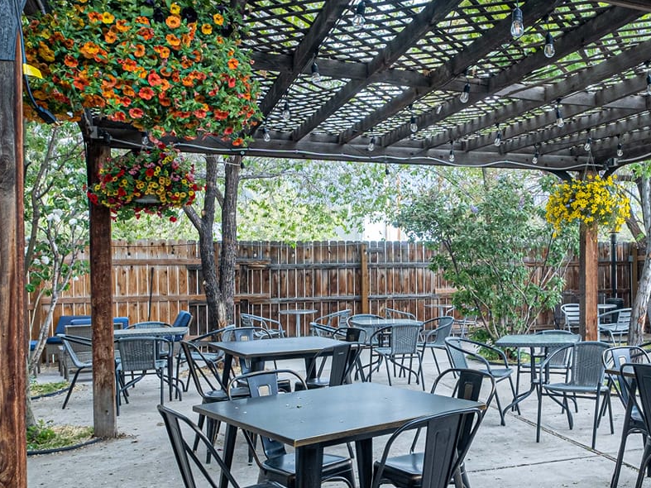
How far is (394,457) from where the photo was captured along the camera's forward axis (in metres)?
3.33

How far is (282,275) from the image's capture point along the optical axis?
11.1m

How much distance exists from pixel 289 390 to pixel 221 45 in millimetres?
1735

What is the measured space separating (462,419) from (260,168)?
29.3 ft

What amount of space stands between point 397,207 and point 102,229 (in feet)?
29.3

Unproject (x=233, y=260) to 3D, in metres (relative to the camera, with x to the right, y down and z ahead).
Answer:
(-0.99, 0.22, 9.42)

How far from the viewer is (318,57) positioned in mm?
4687

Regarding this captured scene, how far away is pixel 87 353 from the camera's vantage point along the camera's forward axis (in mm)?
7104

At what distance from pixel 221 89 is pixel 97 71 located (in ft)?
1.44

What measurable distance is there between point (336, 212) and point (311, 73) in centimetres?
860

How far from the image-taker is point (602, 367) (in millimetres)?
4939

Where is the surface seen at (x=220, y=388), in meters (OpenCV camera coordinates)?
(-0.74, 1.12, 6.00)

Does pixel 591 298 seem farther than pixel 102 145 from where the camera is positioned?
Yes

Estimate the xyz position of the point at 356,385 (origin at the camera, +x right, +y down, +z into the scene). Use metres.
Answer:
(0.17, 0.68, 3.61)

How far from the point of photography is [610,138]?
6551mm

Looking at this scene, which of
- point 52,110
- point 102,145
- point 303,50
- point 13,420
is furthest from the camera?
point 102,145

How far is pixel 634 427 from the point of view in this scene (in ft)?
11.7

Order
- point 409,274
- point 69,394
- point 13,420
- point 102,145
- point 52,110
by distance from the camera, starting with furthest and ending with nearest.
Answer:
point 409,274 > point 69,394 > point 102,145 > point 52,110 > point 13,420

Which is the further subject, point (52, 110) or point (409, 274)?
point (409, 274)

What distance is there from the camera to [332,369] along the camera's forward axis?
4.63m

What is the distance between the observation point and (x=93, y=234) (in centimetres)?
586

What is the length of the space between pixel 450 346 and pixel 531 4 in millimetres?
2549

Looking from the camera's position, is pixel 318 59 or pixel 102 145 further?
pixel 102 145
